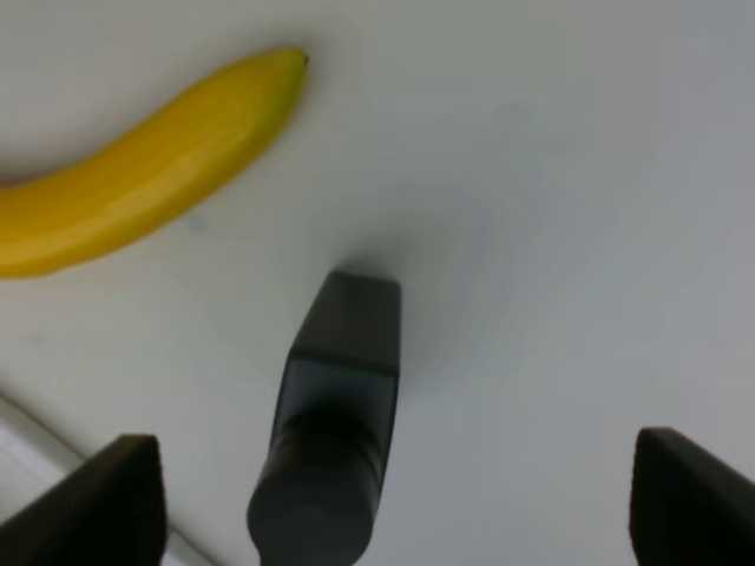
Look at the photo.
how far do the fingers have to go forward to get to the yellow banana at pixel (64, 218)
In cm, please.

I'd say 16 cm.

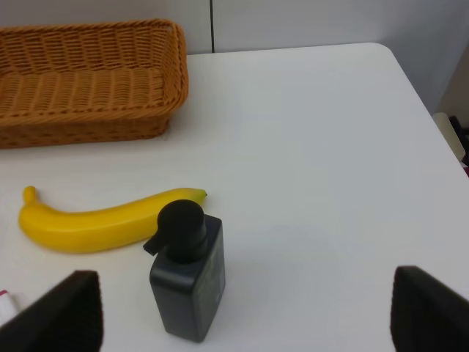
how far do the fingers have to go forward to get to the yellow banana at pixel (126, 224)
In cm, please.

I'd say 28 cm.

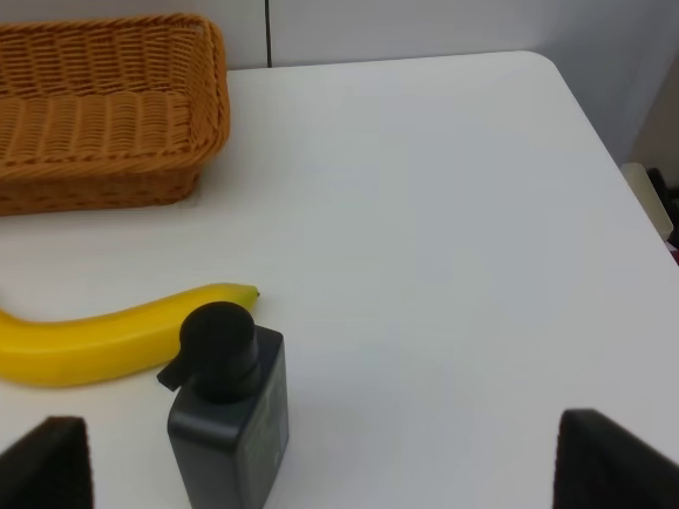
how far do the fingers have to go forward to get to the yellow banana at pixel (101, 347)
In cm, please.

I'd say 28 cm.

